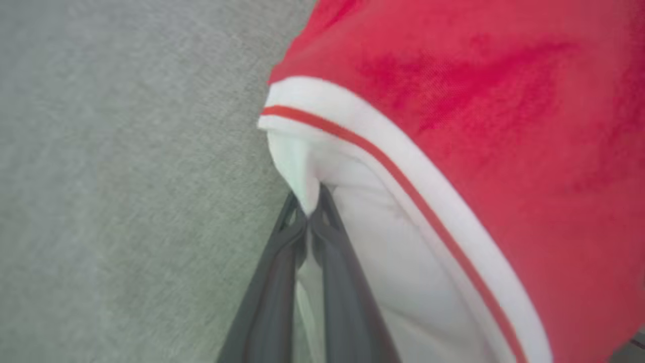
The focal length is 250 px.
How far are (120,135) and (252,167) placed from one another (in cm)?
6.7

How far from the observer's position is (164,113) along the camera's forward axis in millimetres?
115

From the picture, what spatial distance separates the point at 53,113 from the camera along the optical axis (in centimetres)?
12.1

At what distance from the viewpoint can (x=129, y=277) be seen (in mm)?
113

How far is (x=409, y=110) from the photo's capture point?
96mm

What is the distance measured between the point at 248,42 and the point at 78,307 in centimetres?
15.1

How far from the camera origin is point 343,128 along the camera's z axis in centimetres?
9.0

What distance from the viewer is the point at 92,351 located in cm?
11.2

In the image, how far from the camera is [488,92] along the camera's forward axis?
0.097m

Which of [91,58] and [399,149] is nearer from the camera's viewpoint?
[399,149]

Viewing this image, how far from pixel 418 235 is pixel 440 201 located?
16 mm

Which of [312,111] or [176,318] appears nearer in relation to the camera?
[312,111]

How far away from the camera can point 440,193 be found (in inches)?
3.71

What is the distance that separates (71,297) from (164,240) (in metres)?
0.058

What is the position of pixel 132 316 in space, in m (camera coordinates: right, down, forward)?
(-0.088, 0.067, 0.112)

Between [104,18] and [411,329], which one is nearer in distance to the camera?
[411,329]

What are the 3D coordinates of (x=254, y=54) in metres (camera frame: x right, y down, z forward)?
(-0.031, -0.055, 0.114)

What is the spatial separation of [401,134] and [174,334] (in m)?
0.134

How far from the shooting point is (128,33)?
0.120m

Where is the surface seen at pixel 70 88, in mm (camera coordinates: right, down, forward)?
(-128, -43, 121)
